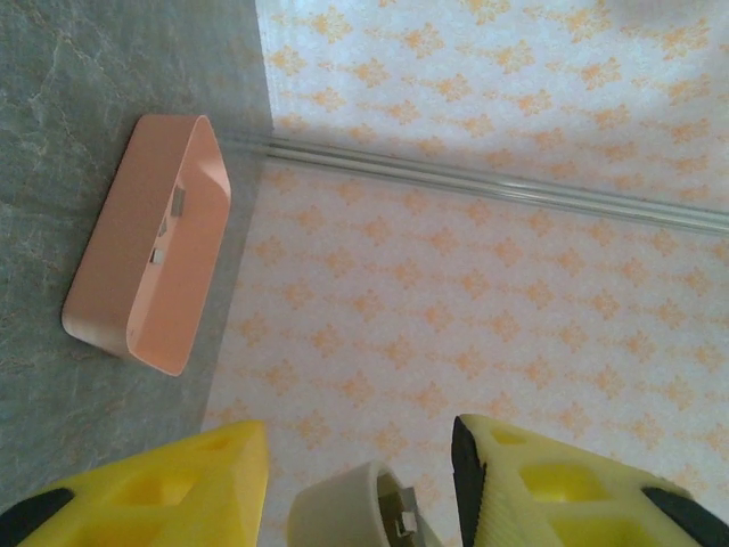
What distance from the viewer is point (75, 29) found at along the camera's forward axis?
0.240 metres

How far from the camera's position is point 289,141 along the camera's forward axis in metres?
0.830

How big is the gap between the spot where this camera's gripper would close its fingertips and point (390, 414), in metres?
0.645

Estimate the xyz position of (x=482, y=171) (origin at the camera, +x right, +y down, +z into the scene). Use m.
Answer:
(0.232, -0.194, 0.840)

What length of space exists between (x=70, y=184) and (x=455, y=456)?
0.868 ft

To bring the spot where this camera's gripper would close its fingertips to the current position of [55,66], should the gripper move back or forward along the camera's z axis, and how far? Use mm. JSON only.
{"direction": "forward", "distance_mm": 135}

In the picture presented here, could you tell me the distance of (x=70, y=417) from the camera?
29.5cm

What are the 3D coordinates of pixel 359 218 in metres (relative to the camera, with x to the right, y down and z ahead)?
(0.001, -0.103, 0.822)

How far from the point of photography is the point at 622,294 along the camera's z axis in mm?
812

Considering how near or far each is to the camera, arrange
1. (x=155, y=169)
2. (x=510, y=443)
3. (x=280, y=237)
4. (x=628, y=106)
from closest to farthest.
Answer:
(x=510, y=443)
(x=155, y=169)
(x=628, y=106)
(x=280, y=237)

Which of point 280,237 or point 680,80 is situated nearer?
point 680,80

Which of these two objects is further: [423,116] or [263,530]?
[423,116]

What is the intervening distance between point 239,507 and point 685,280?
98.7 centimetres

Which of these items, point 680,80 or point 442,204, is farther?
point 442,204

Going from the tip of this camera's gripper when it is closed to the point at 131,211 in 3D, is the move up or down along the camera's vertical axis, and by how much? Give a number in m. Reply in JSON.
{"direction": "up", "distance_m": 0.075}

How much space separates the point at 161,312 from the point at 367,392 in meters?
0.410

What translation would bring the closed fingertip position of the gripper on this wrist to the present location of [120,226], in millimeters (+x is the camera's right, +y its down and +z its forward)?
(-153, -65, 189)

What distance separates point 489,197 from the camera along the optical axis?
85.4 cm

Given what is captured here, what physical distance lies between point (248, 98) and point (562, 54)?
419mm

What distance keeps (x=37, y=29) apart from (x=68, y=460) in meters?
0.264

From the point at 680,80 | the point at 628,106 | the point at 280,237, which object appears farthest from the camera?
the point at 280,237

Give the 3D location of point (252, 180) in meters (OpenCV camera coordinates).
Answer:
(-0.167, -0.147, 0.703)

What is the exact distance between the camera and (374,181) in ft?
2.784

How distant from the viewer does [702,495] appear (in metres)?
0.713

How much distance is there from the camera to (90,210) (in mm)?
280

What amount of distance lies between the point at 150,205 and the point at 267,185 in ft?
1.829

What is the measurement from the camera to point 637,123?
2.195ft
